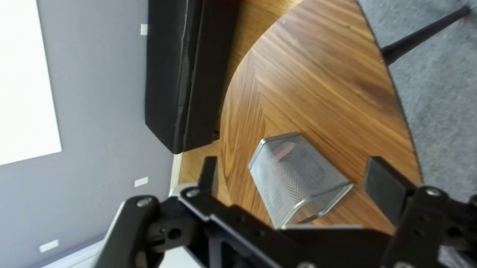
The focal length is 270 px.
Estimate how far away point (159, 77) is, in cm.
191.2
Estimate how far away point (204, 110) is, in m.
1.999
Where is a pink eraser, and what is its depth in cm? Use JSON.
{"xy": [283, 151], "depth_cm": 37.2}
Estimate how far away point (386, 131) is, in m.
0.317
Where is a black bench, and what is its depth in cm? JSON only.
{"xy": [186, 74], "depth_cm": 171.8}
